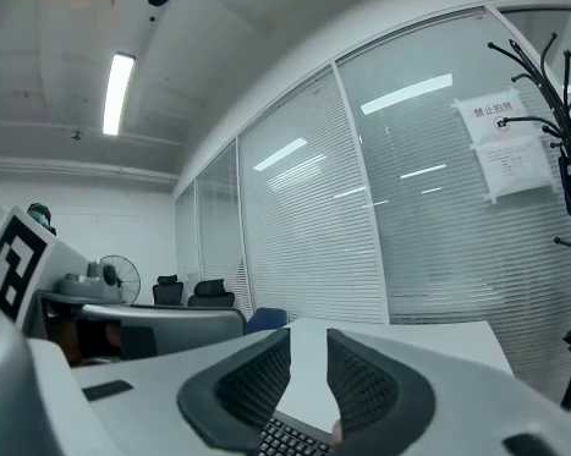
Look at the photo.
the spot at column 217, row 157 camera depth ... 2.10 meters
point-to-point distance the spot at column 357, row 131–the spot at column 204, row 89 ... 2.78 meters
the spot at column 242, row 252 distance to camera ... 1.57 meters
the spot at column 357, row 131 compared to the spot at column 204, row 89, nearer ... The spot at column 357, row 131
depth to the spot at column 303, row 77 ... 1.17 meters
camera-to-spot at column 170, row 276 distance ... 2.76 meters
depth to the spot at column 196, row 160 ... 2.62 meters
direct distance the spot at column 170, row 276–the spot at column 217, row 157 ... 2.06 meters
